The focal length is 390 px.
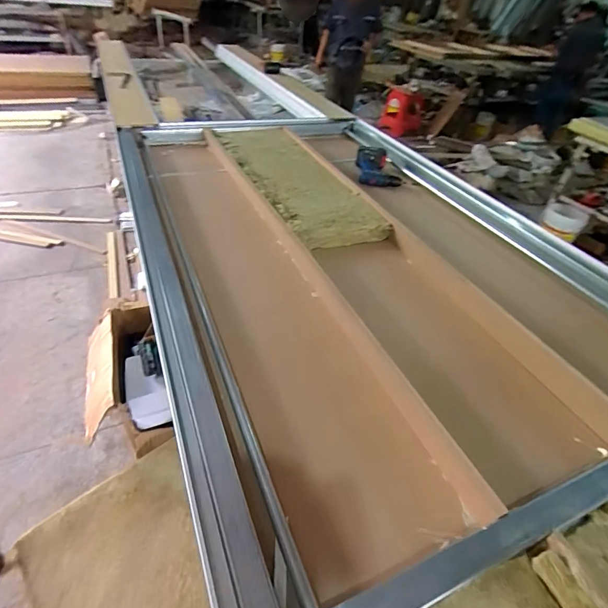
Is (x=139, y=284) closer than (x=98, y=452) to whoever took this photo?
No

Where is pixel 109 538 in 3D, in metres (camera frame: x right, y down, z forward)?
(-0.585, 0.700, 1.170)

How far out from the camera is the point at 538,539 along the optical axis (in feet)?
1.65

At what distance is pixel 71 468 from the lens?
149.7 centimetres

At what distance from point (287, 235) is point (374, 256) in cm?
25.9

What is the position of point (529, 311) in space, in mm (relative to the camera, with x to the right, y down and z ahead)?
(634, 18, 1100)

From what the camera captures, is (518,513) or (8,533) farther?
(8,533)

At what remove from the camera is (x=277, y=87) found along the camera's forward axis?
8.457ft

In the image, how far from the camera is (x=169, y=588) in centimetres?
113.2

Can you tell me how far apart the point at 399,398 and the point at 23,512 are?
1437mm

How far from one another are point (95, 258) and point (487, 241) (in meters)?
2.32

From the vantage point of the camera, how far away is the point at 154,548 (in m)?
1.16

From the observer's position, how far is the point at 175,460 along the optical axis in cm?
121.7

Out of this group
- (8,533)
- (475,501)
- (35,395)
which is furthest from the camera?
(35,395)

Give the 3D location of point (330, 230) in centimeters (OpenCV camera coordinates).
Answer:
(7.4, -21.0, 109.3)

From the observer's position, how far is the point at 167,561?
115.6 cm

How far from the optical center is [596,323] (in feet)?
3.22

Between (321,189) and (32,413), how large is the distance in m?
1.54

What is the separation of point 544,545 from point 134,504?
1.11 meters

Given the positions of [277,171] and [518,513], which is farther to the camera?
[277,171]

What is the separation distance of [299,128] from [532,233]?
1142 millimetres

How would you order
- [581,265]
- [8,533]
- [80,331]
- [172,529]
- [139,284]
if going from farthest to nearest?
1. [139,284]
2. [80,331]
3. [8,533]
4. [172,529]
5. [581,265]

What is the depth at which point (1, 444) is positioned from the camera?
155.3 centimetres
